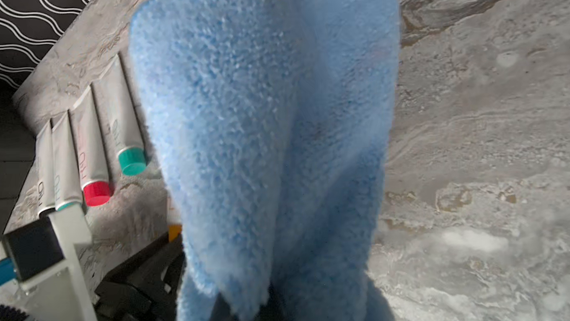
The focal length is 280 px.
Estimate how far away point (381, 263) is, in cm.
21.0
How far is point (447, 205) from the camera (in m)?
0.20
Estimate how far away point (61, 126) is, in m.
0.44
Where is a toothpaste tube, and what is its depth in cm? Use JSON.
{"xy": [94, 178], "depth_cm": 35.7}
